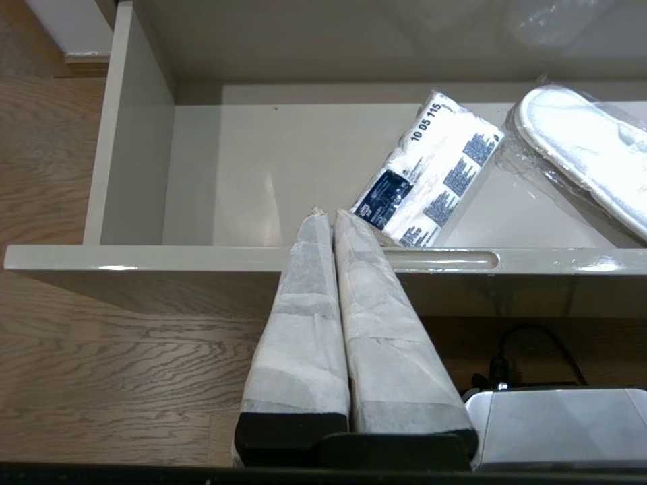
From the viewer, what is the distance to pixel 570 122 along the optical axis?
1.729 feet

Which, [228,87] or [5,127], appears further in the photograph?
[5,127]

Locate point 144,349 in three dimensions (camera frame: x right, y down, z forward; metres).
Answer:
(-0.349, 0.208, 0.826)

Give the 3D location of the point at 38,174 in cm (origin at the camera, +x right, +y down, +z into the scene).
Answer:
(-63.8, -15.3, 93.6)

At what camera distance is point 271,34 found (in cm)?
48.2

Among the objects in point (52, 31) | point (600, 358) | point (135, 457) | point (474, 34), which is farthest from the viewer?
point (52, 31)

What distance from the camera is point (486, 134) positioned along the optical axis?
516 mm

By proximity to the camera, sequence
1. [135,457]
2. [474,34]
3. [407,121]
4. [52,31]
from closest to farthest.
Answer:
[474,34]
[407,121]
[135,457]
[52,31]

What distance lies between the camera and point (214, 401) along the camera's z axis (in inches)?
31.62

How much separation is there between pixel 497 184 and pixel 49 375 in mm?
851

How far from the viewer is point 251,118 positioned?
0.554m

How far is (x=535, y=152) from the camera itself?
53.5cm

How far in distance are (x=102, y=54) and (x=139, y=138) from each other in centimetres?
73.7

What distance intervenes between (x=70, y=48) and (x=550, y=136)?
3.386 ft

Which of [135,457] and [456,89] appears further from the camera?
[135,457]

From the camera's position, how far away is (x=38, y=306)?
0.846 meters

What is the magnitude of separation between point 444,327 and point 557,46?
496mm

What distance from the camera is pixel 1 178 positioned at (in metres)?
0.930

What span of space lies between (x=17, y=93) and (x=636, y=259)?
48.27 inches

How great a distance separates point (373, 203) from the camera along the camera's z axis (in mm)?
488

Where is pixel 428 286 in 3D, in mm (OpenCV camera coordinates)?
(78, 34, 338)

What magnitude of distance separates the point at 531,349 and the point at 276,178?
24.53 inches

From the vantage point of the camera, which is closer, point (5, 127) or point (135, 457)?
point (135, 457)
